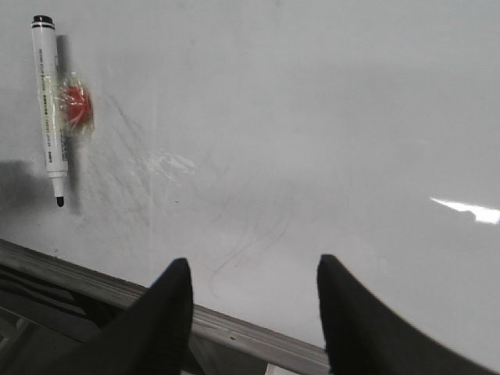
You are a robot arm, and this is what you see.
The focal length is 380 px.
[request] How far does the camera sit from the marker at (42, 25)?
[reply] about 0.285 m
[request] The marker at (42, 25), left or right of the fingertips, and how much?
[reply] 0.153 m to the left
[request] how about the marker at (42, 25), up or down from the gripper axis in the gripper cam?
[reply] up
